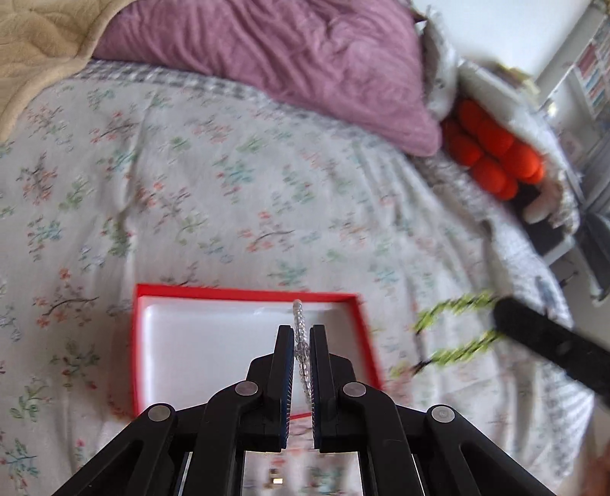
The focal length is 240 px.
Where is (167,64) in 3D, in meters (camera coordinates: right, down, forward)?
(-0.240, -0.334, 0.358)

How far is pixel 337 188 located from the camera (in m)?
0.365

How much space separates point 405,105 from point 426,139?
0.108m

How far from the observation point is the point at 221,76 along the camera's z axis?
0.405 meters

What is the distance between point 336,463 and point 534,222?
93.1 cm

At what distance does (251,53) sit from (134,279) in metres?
0.435

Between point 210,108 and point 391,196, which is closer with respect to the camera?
point 210,108

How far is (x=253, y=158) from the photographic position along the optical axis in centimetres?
31.4

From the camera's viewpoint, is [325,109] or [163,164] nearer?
[163,164]

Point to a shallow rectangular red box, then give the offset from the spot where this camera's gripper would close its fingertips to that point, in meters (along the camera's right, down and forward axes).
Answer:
(249,295), offset (-0.040, -0.006, 0.068)

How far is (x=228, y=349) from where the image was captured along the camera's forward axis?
186mm

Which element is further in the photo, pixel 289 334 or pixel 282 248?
pixel 282 248

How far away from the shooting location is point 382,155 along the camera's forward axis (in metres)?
0.478

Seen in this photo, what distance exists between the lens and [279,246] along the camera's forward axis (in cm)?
29.7

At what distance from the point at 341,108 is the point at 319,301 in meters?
0.440

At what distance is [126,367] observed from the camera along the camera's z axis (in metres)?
0.167

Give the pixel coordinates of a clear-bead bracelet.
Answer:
(298,311)

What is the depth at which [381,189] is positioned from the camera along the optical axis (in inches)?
16.08

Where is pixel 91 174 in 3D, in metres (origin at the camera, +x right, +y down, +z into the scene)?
(-0.219, -0.083, 0.214)
